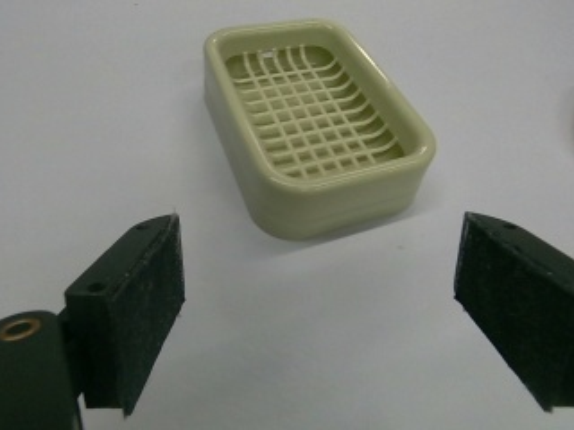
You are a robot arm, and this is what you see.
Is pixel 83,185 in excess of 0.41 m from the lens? no
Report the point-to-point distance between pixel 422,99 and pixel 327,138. 0.088 m
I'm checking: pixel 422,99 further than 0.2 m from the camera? yes
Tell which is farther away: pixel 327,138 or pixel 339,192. pixel 327,138
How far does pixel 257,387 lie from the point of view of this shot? 0.137 m
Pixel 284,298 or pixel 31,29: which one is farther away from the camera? pixel 31,29
